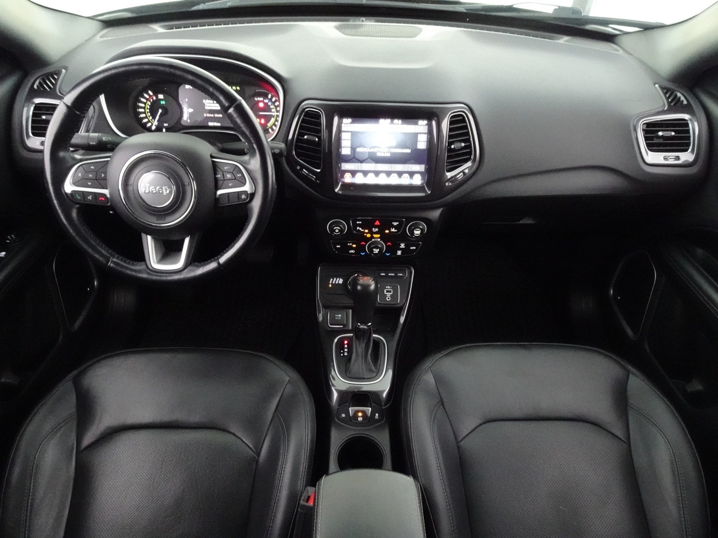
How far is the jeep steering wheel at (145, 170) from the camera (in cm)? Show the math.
Edges: (44, 170), (274, 170)
Physical size ≈ 38.6 cm
Size in pixels = 274 - 44 = 230 px
Focal length ≈ 500 px
Depth = focal length * physical size / size in pixels = 500 * 38.6 / 230 = 83.9 cm
